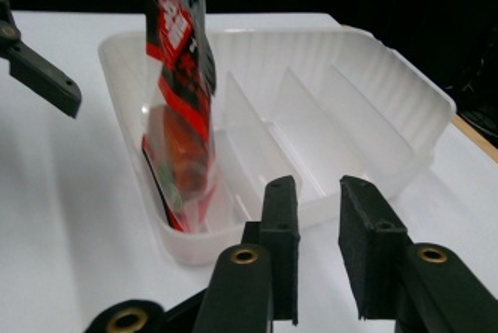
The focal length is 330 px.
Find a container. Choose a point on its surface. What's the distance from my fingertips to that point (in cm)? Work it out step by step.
Where the fingertips would meet: at (315, 205), depth ~ 11.2 cm
Container: at (315, 131), depth ~ 28.0 cm
Forward = object depth - fingertip depth = 28.0 - 11.2 = 16.8 cm
Right of the fingertips ~ 1.3 cm
Down from the fingertips ~ -5.1 cm
Distance = sqrt(forward**2 + right**2 + down**2) = sqrt(16.8**2 + 1.3**2 + (-5.1)**2) = 17.6 cm
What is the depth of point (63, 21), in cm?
36.1
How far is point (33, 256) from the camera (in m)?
0.20
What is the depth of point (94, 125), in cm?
27.9
